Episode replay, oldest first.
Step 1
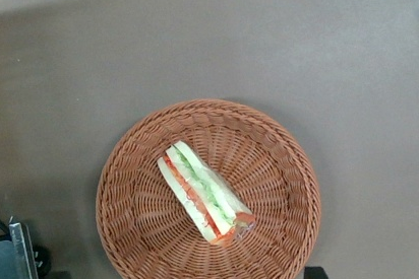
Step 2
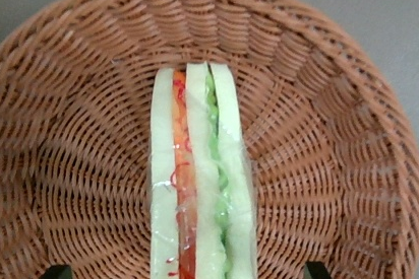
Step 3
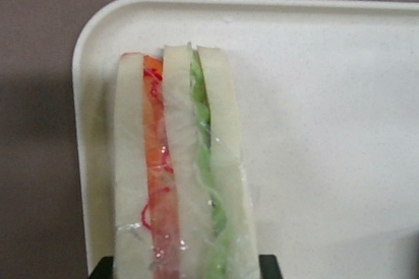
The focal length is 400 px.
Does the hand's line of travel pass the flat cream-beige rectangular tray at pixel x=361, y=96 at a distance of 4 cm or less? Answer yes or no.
No
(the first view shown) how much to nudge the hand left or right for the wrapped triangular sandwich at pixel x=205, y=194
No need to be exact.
Left: 3 cm
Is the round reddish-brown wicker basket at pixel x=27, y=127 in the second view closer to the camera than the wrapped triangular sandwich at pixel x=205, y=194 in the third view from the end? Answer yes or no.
Yes
